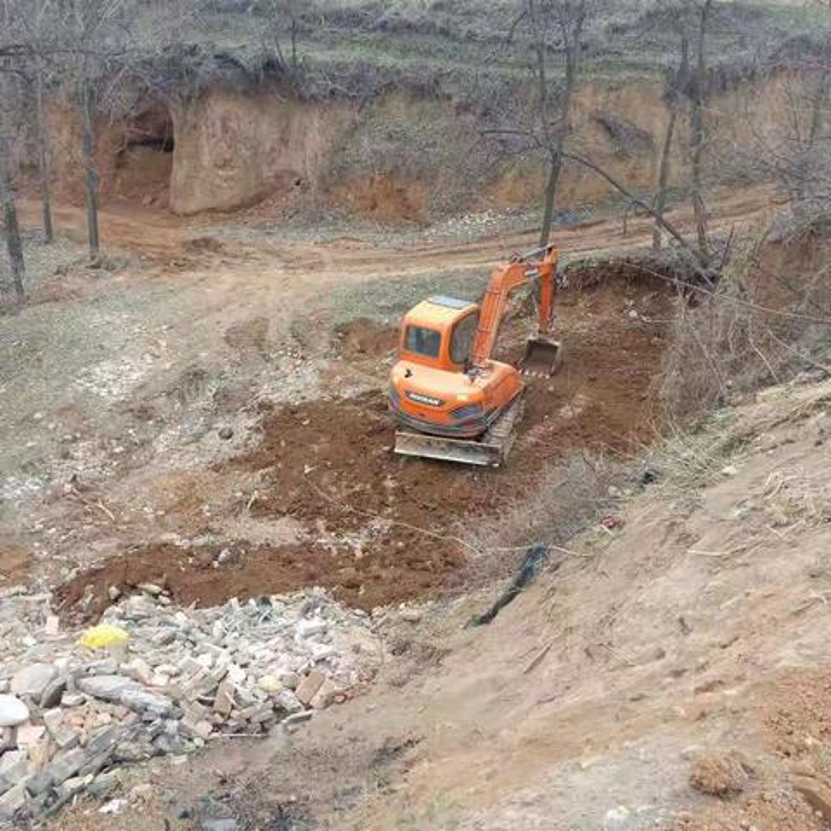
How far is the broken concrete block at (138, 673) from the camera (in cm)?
854.7
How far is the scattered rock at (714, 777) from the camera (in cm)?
502.0
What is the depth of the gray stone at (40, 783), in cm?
739.1
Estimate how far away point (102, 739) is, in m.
7.69
